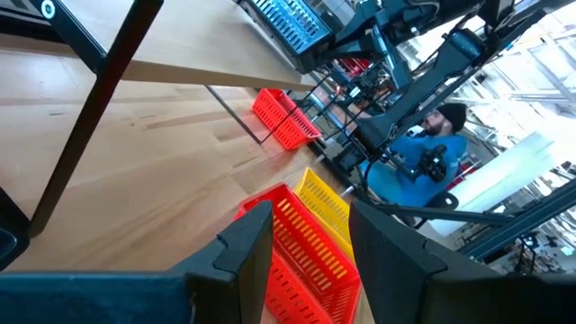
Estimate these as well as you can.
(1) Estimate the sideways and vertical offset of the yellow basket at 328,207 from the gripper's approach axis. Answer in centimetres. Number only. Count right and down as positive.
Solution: (5.3, 17.8)
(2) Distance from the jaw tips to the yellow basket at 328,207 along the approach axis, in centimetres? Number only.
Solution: 33.7
